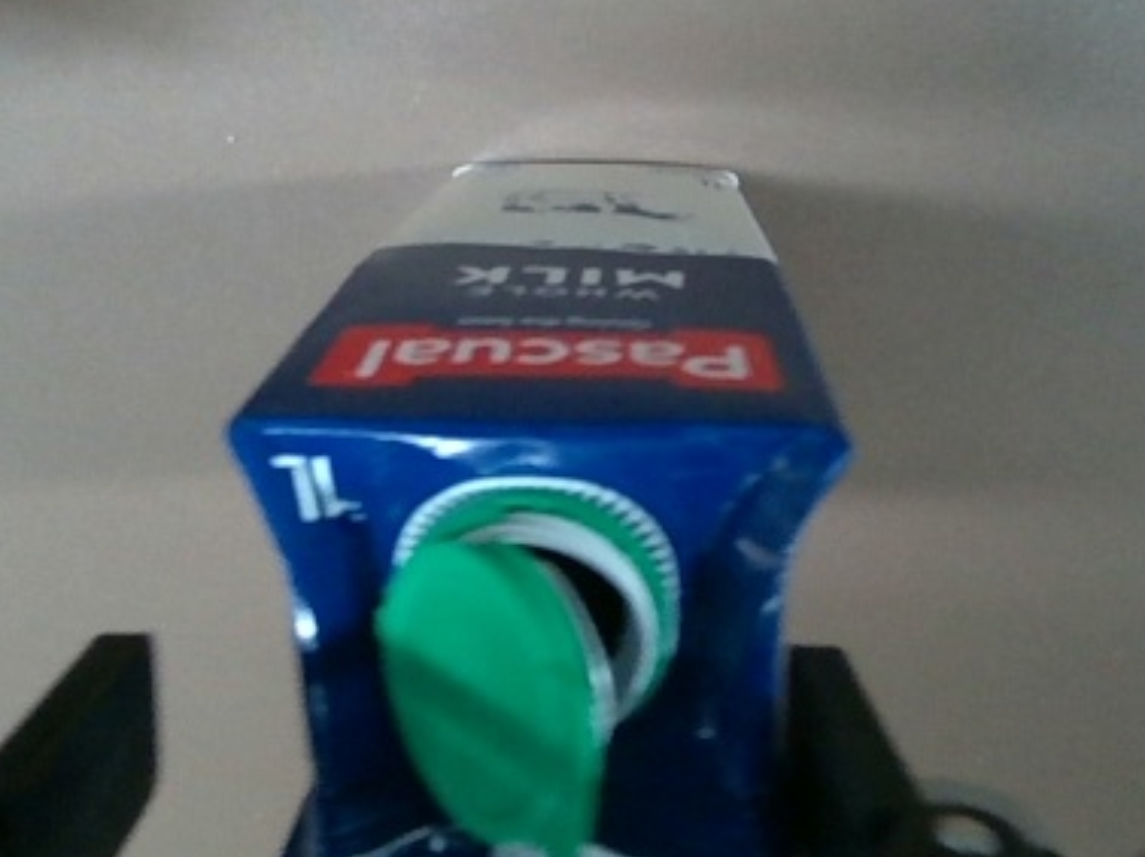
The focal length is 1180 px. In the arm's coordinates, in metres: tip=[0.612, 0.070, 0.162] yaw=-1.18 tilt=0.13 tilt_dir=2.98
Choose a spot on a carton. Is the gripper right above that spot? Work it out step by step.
Carton: at (536, 366)
Going straight down, the gripper lands at: (548, 376)
Error right in the picture ≈ 0.013 m
Error up in the picture ≈ 0.060 m
Picture right, in the arm's axes = (cos(yaw), sin(yaw)) = (cos(-1.18), sin(-1.18)) = (0.381, -0.925)
Picture up, in the arm's axes = (-sin(yaw), cos(yaw)) = (0.925, 0.381)
Move = error right × picture right + error up × picture up = 0.013 × (0.381, -0.925) + 0.060 × (0.925, 0.381) = (0.060, 0.011) m
New position = tip + move = (0.612, 0.070) + (0.060, 0.011) = (0.672, 0.081) m
Length of the move = √(0.060² + 0.011²) = 0.061 m
Lined up (within 0.02 m)? 0.061 ≥ 0.02, so no
